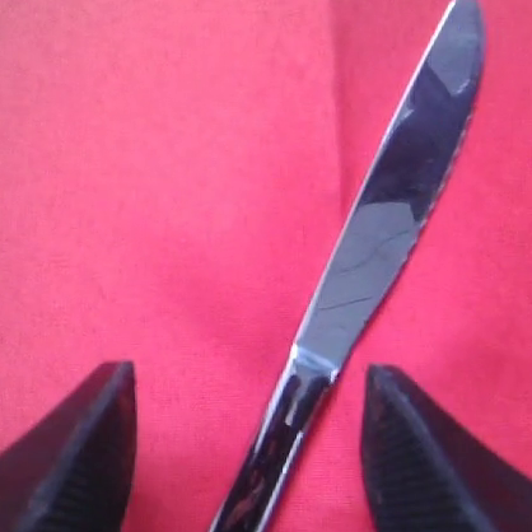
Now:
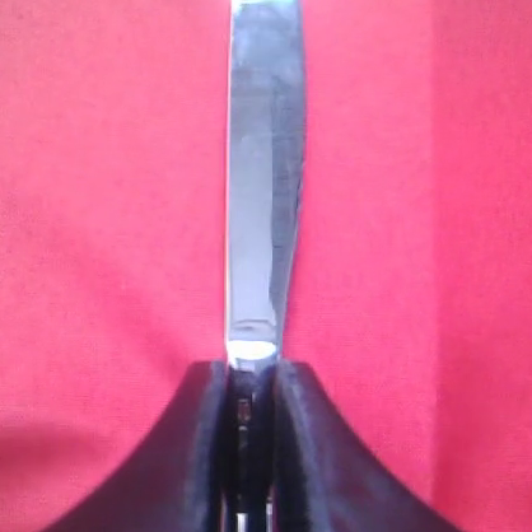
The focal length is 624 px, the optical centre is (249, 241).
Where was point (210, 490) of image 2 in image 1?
on the gripper
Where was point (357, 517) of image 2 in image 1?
on the gripper
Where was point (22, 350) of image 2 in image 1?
hidden
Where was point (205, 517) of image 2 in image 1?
on the gripper
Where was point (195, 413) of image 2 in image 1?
on the gripper
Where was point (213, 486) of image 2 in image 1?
on the gripper
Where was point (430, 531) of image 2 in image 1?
on the gripper
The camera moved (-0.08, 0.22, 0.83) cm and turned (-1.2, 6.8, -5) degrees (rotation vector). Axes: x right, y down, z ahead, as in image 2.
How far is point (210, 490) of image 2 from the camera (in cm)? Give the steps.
Same point in image 1: it moves with the camera, so can't triangulate
Depth by eye: about 7.7 cm
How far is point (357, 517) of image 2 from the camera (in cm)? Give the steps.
Same point in image 1: it moves with the camera, so can't triangulate
Depth by eye: about 6.9 cm
